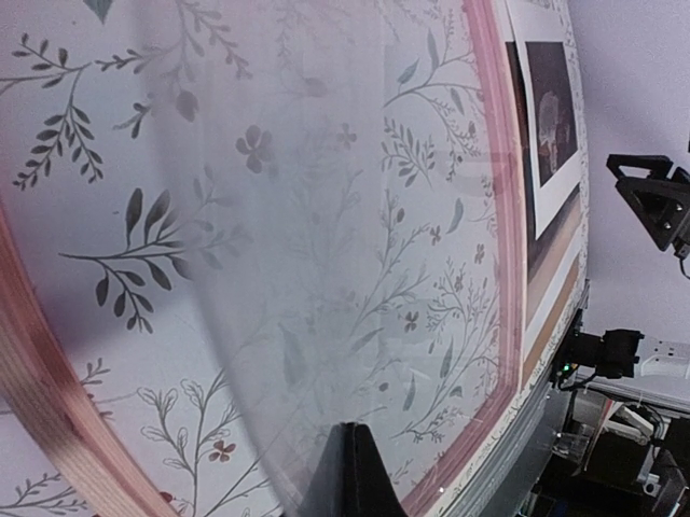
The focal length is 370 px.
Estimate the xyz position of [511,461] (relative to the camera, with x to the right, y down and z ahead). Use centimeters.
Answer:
(26.4, 32.4, 46.7)

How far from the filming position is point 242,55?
0.120 meters

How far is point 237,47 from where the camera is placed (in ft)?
0.389

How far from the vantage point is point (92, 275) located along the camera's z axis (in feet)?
0.315

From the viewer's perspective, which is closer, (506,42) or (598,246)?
(506,42)

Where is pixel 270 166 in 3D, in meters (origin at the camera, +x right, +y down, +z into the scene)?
(-0.028, -0.033, 0.136)

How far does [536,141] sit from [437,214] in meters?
0.206

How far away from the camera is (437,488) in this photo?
10.30 inches

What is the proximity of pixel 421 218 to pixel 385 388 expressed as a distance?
0.334 feet

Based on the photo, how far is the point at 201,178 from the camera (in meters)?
0.118

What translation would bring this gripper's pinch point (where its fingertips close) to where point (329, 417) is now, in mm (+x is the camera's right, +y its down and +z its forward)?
(-7, 33, 83)

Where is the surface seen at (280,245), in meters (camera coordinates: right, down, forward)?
(-0.024, -0.003, 0.145)

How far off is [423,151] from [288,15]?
0.354ft

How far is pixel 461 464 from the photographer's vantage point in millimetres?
273

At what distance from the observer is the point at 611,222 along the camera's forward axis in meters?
0.641

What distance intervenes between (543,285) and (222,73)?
1.381ft

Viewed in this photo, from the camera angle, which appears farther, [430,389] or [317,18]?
[430,389]

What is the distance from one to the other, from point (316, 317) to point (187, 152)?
0.089 m

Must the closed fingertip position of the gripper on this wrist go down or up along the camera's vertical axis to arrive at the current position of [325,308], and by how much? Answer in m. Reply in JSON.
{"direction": "up", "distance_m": 0.027}

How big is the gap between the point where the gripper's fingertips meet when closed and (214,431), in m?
0.067

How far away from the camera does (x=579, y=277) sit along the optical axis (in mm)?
611

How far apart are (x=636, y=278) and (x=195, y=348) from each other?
885 mm

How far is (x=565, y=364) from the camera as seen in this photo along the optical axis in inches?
22.45

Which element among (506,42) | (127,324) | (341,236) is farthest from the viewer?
(506,42)

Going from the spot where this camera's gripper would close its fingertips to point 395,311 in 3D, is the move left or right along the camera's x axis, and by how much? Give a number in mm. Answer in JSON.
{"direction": "right", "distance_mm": 29}

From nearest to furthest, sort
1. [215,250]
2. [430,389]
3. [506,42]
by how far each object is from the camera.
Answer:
[215,250], [430,389], [506,42]
